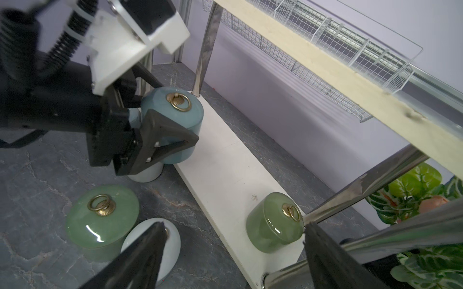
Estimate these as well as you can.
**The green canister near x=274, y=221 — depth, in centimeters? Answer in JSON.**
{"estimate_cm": 25.6}

